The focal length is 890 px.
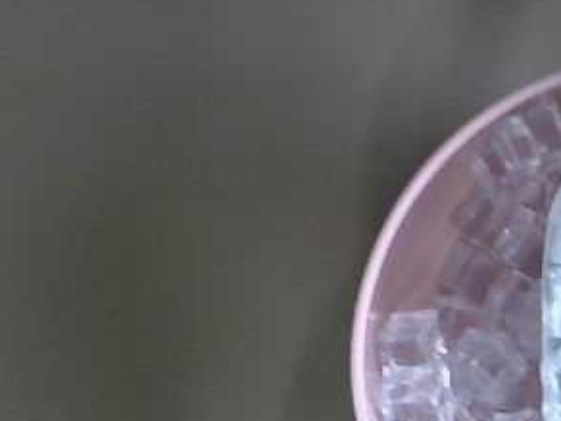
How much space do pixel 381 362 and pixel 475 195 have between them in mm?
76

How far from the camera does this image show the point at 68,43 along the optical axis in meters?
0.37

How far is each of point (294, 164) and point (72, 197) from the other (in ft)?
0.30

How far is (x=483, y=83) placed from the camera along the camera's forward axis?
0.37 metres

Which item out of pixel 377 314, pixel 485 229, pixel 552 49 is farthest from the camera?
pixel 552 49

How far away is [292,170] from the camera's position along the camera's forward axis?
37.2 cm

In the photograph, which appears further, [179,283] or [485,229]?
[179,283]

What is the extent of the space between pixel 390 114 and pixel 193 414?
5.93 inches

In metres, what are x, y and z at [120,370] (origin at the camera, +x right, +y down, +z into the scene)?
(-0.066, 0.066, 0.376)

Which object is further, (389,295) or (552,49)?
(552,49)

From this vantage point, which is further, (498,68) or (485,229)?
(498,68)

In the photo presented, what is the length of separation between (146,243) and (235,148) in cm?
5.3

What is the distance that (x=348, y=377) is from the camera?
1.234 feet

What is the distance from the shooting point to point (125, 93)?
0.37 m

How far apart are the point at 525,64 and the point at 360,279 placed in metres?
0.12

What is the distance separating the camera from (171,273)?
14.72 inches

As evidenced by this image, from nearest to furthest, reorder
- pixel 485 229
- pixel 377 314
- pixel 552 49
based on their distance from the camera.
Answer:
1. pixel 377 314
2. pixel 485 229
3. pixel 552 49

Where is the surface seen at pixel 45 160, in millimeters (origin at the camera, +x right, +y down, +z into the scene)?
(-95, -20, 371)

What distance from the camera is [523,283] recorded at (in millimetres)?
322

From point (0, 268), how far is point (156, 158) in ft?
0.25

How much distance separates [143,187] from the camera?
14.64 inches

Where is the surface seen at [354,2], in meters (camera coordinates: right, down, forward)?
(0.031, -0.086, 0.368)

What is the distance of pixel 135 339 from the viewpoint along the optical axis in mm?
375
